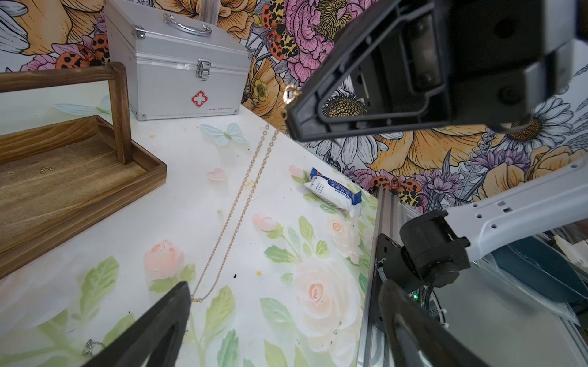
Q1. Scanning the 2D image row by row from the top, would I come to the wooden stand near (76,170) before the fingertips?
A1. Yes.

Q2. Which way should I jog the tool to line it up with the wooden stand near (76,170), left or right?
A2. I'm going with left.

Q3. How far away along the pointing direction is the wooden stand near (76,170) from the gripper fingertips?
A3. About 21.0 centimetres, forward only.

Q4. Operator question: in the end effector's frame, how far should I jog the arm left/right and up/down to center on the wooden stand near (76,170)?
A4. It's 30.7 centimetres to the left and 3.8 centimetres down in the gripper's frame.

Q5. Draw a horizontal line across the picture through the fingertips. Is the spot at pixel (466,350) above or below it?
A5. The spot at pixel (466,350) appears below the fingertips in the picture.

